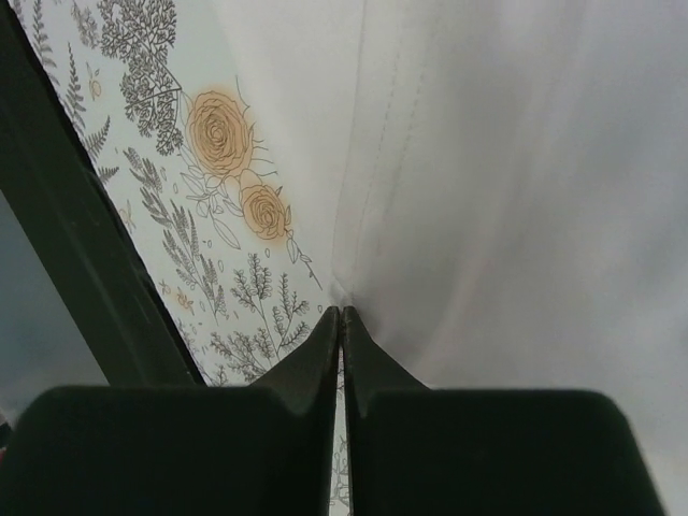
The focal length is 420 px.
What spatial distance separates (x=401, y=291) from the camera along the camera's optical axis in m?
0.168

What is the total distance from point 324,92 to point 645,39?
0.100 meters

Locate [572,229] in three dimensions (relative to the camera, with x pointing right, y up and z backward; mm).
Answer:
(70, 10, -129)

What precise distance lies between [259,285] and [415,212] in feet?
0.328

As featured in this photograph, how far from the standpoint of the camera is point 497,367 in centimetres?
15.7

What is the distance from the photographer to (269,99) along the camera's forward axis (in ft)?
0.571

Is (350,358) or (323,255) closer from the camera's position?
(350,358)

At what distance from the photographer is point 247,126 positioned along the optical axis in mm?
185

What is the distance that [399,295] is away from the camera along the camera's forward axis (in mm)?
169

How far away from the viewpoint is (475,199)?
141 mm

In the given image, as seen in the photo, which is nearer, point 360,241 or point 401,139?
point 401,139

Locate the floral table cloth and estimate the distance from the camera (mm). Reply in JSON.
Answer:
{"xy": [219, 134], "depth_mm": 195}

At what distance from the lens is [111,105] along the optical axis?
0.747 ft

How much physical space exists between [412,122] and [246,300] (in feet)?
0.434

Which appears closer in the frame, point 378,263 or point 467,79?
point 467,79

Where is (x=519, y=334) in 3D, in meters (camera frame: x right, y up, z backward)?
(0.062, -0.026, -0.149)

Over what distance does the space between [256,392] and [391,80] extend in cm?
13.2

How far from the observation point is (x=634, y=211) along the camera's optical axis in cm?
11.9
